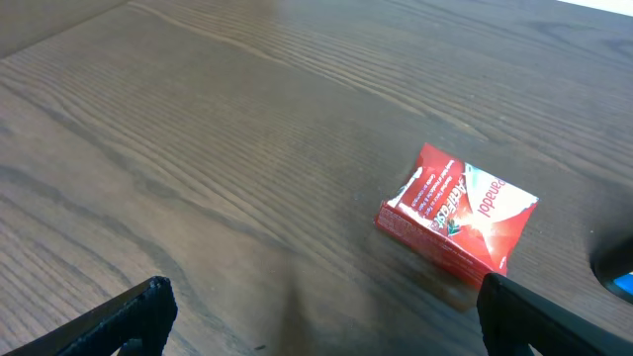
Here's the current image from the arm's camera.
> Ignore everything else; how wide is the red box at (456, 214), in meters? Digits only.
0.076
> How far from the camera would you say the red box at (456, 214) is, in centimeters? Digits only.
20.3
